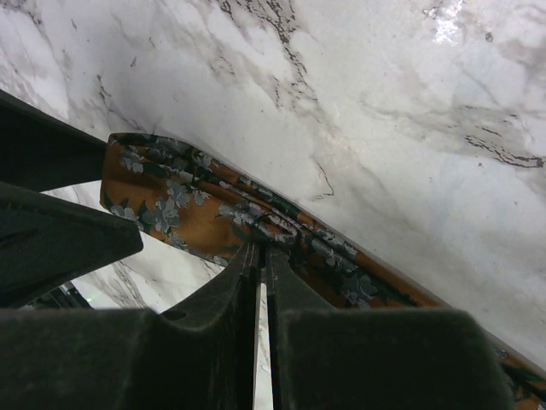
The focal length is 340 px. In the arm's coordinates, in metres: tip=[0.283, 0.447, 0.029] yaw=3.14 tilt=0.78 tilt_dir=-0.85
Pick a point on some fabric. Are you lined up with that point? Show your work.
Fabric: pixel (181, 196)
Spot straight below the gripper: (277, 241)
Error right in the picture ≈ -0.033 m
Error up in the picture ≈ 0.024 m
Picture right, in the arm's axes = (cos(yaw), sin(yaw)) = (cos(3.14), sin(3.14)) = (-1.000, 0.002)
Picture up, in the arm's axes = (-sin(yaw), cos(yaw)) = (-0.002, -1.000)
Move = error right · picture right + error up · picture up = -0.033 · (-1.000, 0.002) + 0.024 · (-0.002, -1.000) = (0.033, -0.024) m
New position = tip + move = (0.283, 0.447) + (0.033, -0.024) = (0.316, 0.423) m
Distance to move = √(0.033² + (-0.024)²) = 0.041 m
Lined up (within 0.02 m)? 0.041 ≥ 0.02, so no
